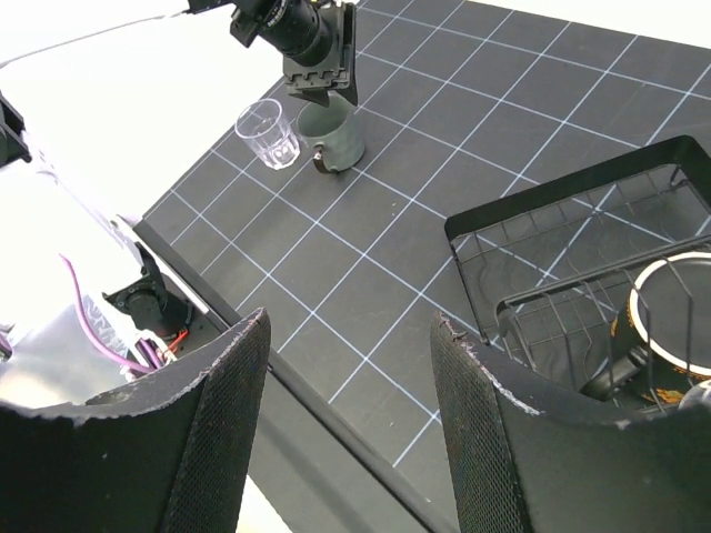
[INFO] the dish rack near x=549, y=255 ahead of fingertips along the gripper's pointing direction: 26.9 centimetres
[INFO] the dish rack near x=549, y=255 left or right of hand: right
